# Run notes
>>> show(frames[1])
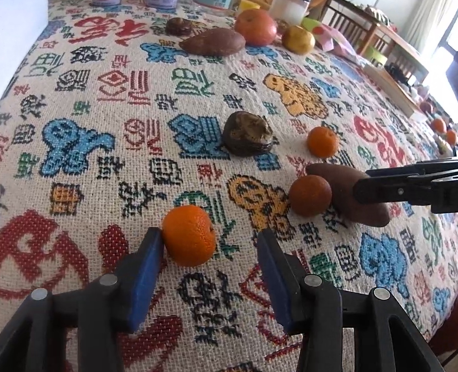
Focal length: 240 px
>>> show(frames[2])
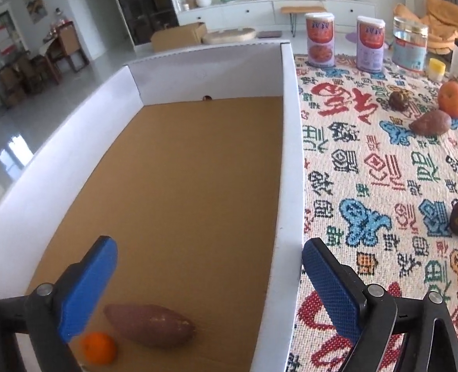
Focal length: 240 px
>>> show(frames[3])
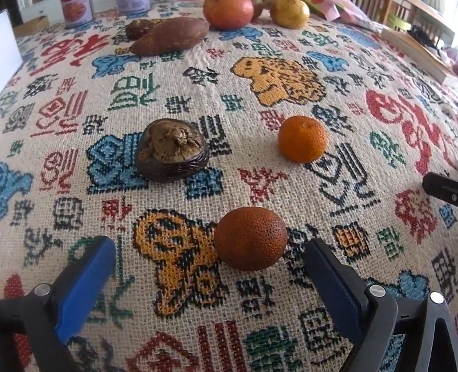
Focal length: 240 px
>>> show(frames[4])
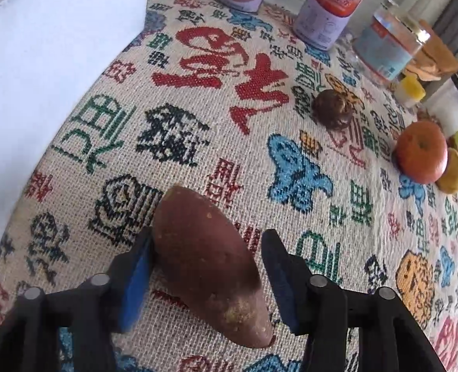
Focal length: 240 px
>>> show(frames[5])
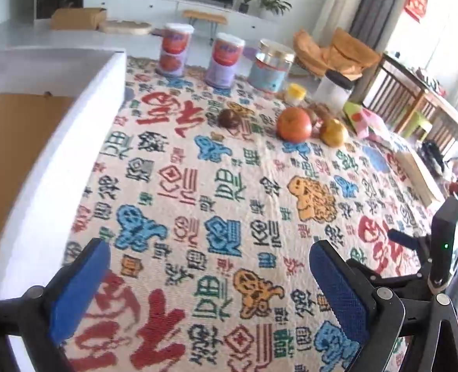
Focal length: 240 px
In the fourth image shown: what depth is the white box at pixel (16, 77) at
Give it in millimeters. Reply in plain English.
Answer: Estimated at 68 mm.
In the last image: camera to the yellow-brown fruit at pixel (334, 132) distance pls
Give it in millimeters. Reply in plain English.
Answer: Somewhere near 468 mm.
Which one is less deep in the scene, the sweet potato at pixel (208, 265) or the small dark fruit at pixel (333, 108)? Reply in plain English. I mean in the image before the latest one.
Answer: The sweet potato is nearer the lens.
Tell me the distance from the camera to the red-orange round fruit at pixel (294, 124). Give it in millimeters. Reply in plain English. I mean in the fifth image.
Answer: Depth: 413 mm.
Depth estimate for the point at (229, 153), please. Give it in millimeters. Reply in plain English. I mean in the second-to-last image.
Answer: Roughly 160 mm.
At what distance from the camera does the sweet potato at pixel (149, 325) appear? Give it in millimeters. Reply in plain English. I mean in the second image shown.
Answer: Somewhere near 164 mm.
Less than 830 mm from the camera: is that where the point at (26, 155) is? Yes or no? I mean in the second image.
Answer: no
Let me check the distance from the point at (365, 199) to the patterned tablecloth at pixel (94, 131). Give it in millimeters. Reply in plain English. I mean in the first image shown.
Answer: I get 211 mm.
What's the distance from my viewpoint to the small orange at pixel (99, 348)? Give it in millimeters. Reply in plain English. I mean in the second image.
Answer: It's 153 mm away.
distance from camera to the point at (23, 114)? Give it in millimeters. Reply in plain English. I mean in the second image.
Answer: It's 2488 mm away.
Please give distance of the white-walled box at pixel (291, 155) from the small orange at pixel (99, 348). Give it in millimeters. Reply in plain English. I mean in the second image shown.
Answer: ~225 mm
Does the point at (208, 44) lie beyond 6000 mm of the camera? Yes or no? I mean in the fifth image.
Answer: no
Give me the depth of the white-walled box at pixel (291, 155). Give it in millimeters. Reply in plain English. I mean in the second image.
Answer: 163 mm, roughly.
